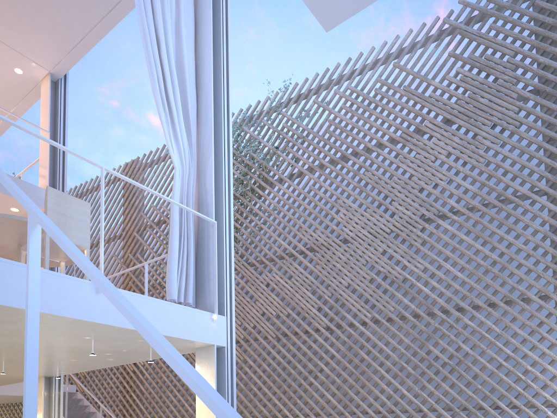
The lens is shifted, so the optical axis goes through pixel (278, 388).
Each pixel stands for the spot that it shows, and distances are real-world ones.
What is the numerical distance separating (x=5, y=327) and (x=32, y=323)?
145 cm

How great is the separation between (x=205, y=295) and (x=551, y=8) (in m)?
3.37

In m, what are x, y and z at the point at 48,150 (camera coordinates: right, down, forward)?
(-1.84, -1.91, 3.58)

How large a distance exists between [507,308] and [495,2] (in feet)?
7.85

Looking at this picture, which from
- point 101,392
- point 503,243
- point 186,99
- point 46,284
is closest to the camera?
point 46,284

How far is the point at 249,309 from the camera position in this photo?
4445 millimetres

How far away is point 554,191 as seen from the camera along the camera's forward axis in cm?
316

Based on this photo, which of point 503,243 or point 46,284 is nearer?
point 46,284

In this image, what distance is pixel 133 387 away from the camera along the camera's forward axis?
5229mm

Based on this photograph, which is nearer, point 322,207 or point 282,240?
point 322,207

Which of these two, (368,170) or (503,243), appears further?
(503,243)

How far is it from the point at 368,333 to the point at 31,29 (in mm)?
3397

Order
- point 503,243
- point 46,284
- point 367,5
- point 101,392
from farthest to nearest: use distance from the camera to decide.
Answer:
point 101,392 > point 503,243 > point 367,5 > point 46,284

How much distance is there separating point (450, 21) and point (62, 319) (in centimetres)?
395

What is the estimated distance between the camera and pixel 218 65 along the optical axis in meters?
2.56

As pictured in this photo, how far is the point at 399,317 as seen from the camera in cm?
373

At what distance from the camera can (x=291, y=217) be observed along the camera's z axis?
426cm

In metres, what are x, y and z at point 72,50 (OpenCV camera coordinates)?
(-1.60, -2.62, 3.47)

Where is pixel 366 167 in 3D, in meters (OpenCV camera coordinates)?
(0.77, -1.92, 3.89)

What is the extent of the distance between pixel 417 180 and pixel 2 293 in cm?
328

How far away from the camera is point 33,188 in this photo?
3.49 metres

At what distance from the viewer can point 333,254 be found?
4.01 m

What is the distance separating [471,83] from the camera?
11.5ft
